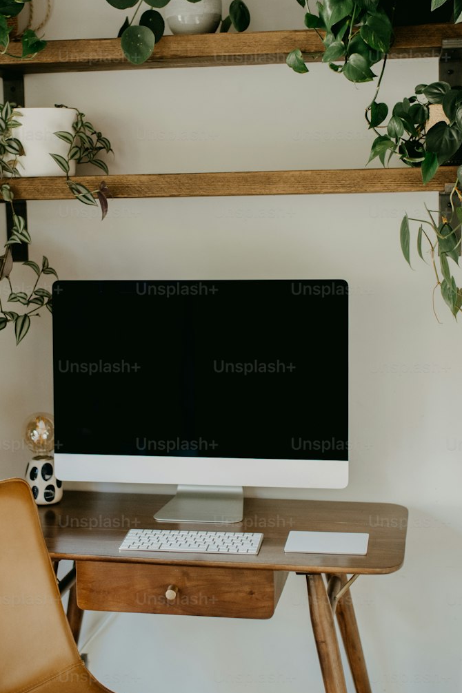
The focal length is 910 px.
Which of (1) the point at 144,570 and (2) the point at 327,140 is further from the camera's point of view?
(2) the point at 327,140

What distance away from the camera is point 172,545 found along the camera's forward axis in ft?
6.11

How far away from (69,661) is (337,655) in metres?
0.55

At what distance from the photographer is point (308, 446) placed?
6.78 feet

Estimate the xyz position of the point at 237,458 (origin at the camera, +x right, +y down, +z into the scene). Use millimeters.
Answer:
(15, 261, 2101)

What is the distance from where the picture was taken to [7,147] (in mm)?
2179

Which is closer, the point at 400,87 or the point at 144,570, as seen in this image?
the point at 144,570

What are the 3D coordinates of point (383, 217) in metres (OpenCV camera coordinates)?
(0.38, -0.32, 2.28)

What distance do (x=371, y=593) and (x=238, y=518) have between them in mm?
515

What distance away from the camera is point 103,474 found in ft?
7.06

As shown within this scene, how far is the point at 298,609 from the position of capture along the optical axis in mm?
2358

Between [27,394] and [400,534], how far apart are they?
1.08m

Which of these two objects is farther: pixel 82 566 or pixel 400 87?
pixel 400 87

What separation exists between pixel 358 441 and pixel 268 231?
58 centimetres

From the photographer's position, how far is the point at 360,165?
2262 millimetres

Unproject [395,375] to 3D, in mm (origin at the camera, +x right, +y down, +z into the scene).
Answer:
(414, 73, 2292)

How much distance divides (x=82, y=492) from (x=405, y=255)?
106 cm

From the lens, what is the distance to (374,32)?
6.34ft

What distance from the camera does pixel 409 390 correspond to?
229 centimetres

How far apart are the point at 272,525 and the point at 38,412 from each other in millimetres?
748

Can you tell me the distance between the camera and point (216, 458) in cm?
211
